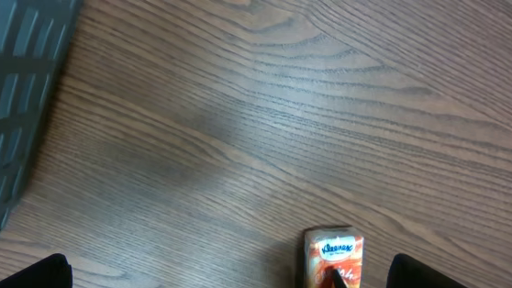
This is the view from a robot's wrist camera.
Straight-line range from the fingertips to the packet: 21.7cm.
